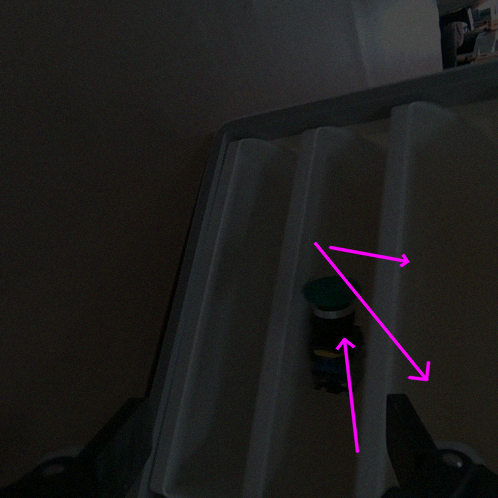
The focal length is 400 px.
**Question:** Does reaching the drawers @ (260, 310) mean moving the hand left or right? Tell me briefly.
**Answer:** Left.

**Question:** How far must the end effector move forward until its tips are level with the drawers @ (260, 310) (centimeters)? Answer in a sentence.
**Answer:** The drawers @ (260, 310) are 15.9 cm ahead.

